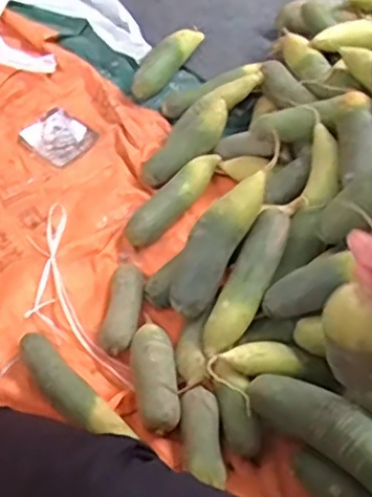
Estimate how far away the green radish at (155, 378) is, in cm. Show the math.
Opposite edges: (147, 322), (161, 433)
Real span ≈ 14.2 cm
Span in pixels = √((161 − 147)² + (433 − 322)²) = 112 px
Focal length ≈ 630 px
Depth = focal length × real span / span in pixels = 630 × 14.2 / 112 = 79.9 cm
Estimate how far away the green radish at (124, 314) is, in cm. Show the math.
Opposite edges: (133, 264), (112, 355)
Real span ≈ 13.3 cm
Span in pixels = √((133 − 112)² + (355 − 264)²) = 93 px
Depth = focal length × real span / span in pixels = 630 × 13.3 / 93 = 90.1 cm
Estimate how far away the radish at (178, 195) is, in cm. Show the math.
Opposite edges: (129, 242), (217, 155)
Real span ≈ 19.6 cm
Span in pixels = √((217 − 129)² + (242 − 155)²) = 124 px
Depth = focal length × real span / span in pixels = 630 × 19.6 / 124 = 99.6 cm
